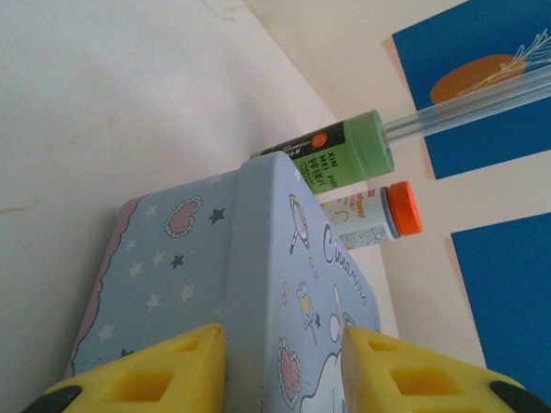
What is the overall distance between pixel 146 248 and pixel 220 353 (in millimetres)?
62

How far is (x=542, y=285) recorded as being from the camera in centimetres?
61.0

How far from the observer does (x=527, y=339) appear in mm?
603

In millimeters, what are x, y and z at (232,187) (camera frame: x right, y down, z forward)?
(-15, -7, 130)

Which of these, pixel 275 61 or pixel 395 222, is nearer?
pixel 395 222

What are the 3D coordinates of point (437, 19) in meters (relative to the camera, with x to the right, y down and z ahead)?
(0.218, -0.252, 0.487)

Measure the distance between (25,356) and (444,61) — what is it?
63.7cm

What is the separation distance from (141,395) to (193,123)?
20.3cm

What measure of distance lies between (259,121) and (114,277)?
0.798 feet

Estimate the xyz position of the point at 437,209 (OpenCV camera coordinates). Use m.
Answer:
(0.316, 0.007, 0.707)

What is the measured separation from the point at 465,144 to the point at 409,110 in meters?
0.13

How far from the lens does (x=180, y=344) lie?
0.08 m

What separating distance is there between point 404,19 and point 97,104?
44.3 cm

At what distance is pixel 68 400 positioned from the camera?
60mm

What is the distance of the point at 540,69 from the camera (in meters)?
0.62

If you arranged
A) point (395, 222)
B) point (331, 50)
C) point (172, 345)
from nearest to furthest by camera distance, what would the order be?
point (172, 345) < point (395, 222) < point (331, 50)

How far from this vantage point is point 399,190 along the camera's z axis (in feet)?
1.10

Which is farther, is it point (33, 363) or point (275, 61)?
point (275, 61)

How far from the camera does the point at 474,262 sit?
661mm

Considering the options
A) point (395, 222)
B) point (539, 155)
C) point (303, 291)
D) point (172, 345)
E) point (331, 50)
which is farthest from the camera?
point (539, 155)

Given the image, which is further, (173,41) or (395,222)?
(395,222)

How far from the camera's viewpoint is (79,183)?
0.16 m

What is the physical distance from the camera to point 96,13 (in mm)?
195
